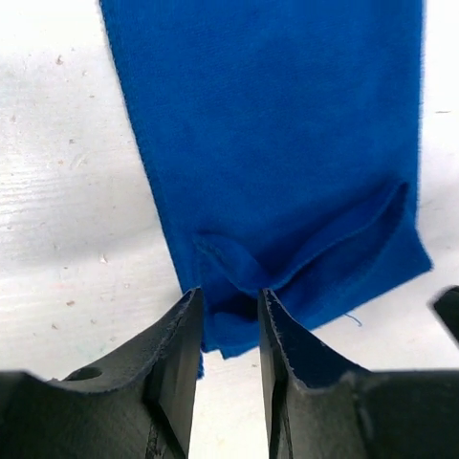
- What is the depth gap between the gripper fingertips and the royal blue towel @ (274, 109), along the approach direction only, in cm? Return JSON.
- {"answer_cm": 8.0}
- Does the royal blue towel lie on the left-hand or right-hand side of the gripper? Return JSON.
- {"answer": "right"}
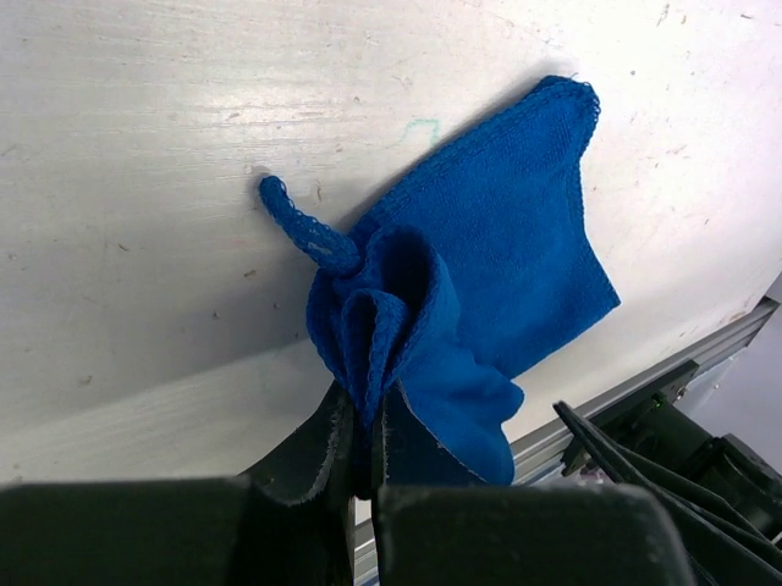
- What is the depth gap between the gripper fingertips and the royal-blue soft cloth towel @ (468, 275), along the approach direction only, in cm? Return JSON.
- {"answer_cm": 4.5}
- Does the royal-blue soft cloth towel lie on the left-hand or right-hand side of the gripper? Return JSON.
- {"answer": "right"}
